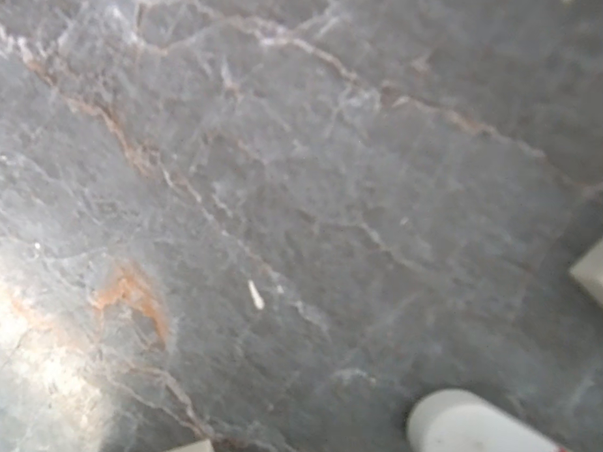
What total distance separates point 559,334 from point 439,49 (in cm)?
5.5

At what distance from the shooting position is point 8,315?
0.263ft

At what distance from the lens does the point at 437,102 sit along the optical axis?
0.09 meters

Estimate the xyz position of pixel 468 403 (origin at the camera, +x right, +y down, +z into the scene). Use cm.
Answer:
(2.9, 3.1, 9.0)

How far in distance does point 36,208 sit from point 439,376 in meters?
0.09

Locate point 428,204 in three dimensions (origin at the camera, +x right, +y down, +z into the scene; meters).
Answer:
(0.022, -0.003, 0.093)

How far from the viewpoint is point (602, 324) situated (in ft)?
0.33

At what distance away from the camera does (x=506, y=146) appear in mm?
95

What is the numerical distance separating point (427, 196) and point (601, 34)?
36 millimetres

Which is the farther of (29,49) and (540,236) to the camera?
(540,236)

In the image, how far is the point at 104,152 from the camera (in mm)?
81

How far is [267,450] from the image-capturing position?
92 millimetres

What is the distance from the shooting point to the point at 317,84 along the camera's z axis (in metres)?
0.09

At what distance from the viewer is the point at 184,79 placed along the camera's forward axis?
3.28 inches

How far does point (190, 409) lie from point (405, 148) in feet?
0.21

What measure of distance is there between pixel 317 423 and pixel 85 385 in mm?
50

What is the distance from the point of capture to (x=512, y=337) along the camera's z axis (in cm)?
9.8

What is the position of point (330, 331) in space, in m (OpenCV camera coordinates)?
(0.005, 0.020, 0.092)

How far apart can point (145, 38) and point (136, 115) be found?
0.044ft
